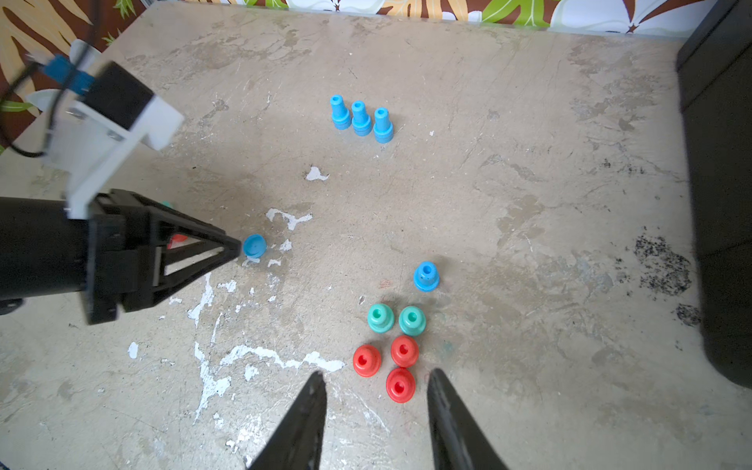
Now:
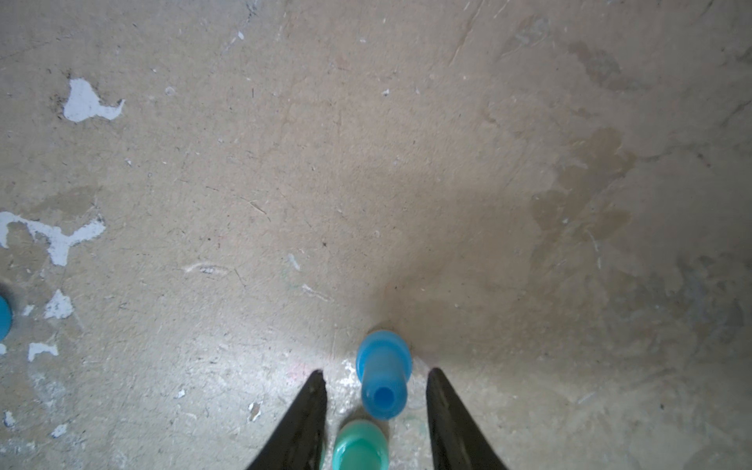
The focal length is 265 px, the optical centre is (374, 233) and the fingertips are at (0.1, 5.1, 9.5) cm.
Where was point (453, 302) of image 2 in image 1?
[460, 259]
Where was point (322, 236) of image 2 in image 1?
[402, 227]
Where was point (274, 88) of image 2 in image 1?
[388, 173]
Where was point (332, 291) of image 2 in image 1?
[404, 250]
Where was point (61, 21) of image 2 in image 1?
[312, 149]
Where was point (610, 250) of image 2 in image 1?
[536, 243]
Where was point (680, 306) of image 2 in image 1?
[576, 272]
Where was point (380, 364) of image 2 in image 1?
[424, 283]
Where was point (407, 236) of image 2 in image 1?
[439, 230]
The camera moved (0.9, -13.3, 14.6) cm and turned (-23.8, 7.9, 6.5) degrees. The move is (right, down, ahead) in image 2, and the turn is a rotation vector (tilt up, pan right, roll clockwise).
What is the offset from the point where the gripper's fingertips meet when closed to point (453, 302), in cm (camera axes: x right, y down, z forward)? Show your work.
Match in image 1: (460, 259)
Lens distortion: small
Corrected for the turn = (460, 259) rotated by (23.8, -7.9, -6.5) degrees = (420, 139)
Disparity in y = 139 - 302 = -163 px
Pixels from centre = 139 - 233 = -94 px
Depth = (focal length × move down - pixels from centre × move ahead) / disparity = (265 × (-13.3) - (-94) × 14.6) / (-163) = (-3524.5 - (-1372.4)) / (-163) = -2152.1 / (-163) = 13.2 cm
Right of the camera ≈ 3.9 cm
Down from the camera ≈ 3.2 cm
From the fingertips = (right, down, depth) - fingertips = (3.9, 3.2, 13.2) - (0.1, 5.1, 9.5) = (3.8, -1.9, 3.7) cm
Is that point where the fingertips would close? no
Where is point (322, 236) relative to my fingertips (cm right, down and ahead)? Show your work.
Match in image 1: (402, 227)
Lens distortion: small
Corrected for the turn = (402, 227) rotated by (23.8, -7.9, -6.5) degrees = (358, 108)
Disparity in y = 108 - 236 = -128 px
Pixels from centre = 108 - 233 = -125 px
Depth = (focal length × move down - pixels from centre × move ahead) / disparity = (265 × (-13.3) - (-125) × 14.6) / (-128) = (-3524.5 - (-1825)) / (-128) = -1699.5 / (-128) = 13.3 cm
Right of the camera = (x - centre x) × depth / focal length = (322 - 374) × 13.3 / 265 = -2.6 cm
Down from the camera = (y - centre y) × depth / focal length = (236 - 233) × 13.3 / 265 = 0.2 cm
From the fingertips = (right, down, depth) - fingertips = (-2.6, 0.2, 13.3) - (0.1, 5.1, 9.5) = (-2.7, -4.9, 3.8) cm
Is that point where the fingertips would close? no
